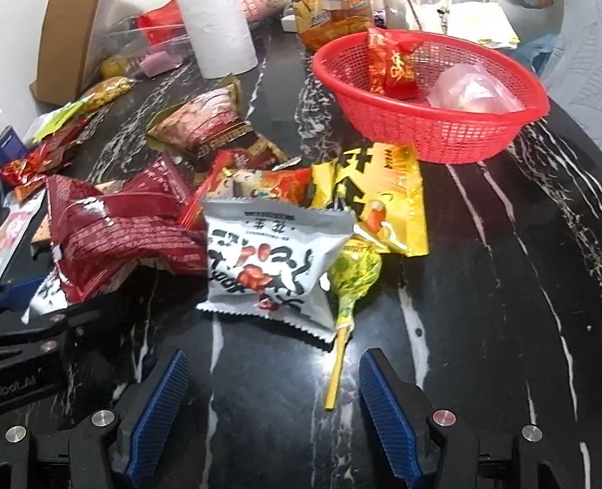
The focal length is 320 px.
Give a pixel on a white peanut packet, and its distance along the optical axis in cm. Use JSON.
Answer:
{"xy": [270, 267], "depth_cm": 13.6}

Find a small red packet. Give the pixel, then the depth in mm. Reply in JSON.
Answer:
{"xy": [393, 65], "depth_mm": 245}

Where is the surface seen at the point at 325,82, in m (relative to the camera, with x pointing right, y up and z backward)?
(0.017, 0.103, -0.187)

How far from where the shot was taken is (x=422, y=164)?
0.688 feet

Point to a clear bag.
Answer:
(469, 94)

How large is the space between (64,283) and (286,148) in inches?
7.11

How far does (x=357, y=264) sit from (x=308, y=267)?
24 mm

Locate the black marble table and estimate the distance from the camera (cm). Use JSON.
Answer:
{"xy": [516, 303], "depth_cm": 14.0}

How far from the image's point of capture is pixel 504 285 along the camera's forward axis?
147 mm

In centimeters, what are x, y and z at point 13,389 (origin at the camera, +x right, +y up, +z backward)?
(-10.1, -5.0, -7.1)

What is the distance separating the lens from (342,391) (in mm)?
128

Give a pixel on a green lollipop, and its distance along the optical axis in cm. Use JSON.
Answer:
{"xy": [351, 277], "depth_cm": 14.1}

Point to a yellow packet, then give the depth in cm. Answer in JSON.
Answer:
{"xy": [380, 188], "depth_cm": 15.6}

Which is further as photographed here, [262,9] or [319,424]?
[262,9]

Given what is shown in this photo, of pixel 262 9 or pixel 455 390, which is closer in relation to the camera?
pixel 455 390

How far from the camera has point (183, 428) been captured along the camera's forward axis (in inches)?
4.86

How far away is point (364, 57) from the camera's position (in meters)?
0.25

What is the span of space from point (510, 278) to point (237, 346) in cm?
14.9

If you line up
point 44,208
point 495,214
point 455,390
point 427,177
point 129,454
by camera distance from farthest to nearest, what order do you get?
point 44,208 > point 427,177 > point 495,214 > point 455,390 > point 129,454

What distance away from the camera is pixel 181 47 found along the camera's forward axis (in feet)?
1.39

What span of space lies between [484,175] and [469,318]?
0.11 meters

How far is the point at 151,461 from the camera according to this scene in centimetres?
6.6

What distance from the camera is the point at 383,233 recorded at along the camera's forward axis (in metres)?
0.15
